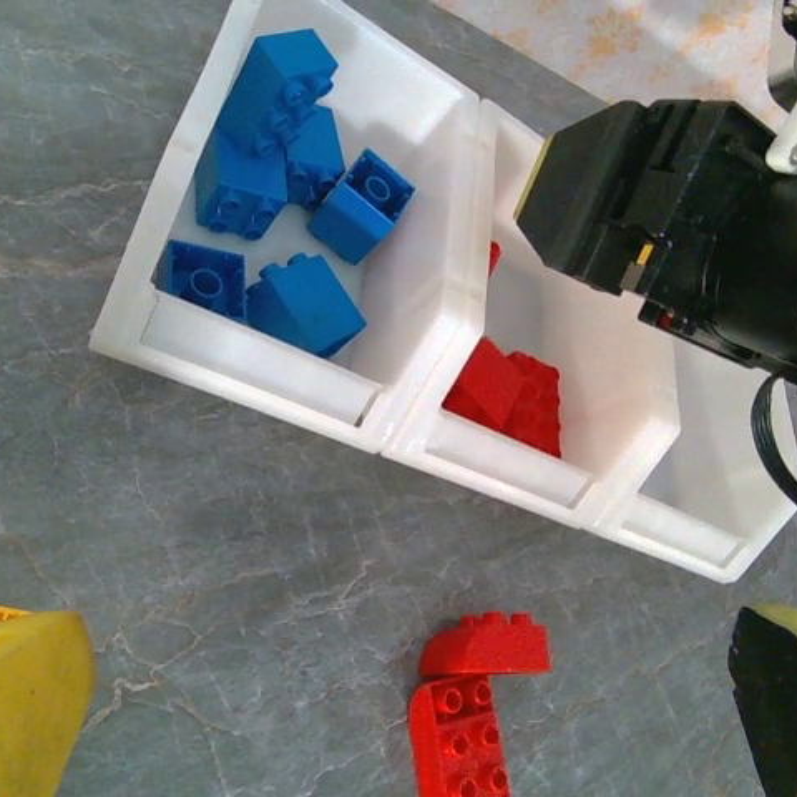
gripper pushed 100 mm where it points... still short of the tray seen at (372, 422)? Reply YES or NO.
Answer:
YES
To get my fingers lined up with the tray seen at (372, 422), which way and how far do I move sideways?
Answer:
Estimate: 14 mm left.
